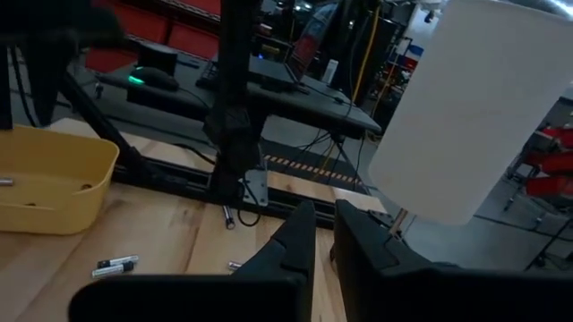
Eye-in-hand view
pointing at the battery at 132,258: required horizontal and vertical move
a: right 20.7cm and down 18.6cm b: left 20.7cm and down 18.6cm c: left 20.7cm and up 18.6cm d: right 20.7cm and up 18.6cm
Answer: b
If the gripper moves 40cm in the direction it points, is it still short of the battery at 132,258, or not?
a: Yes b: No
Answer: b
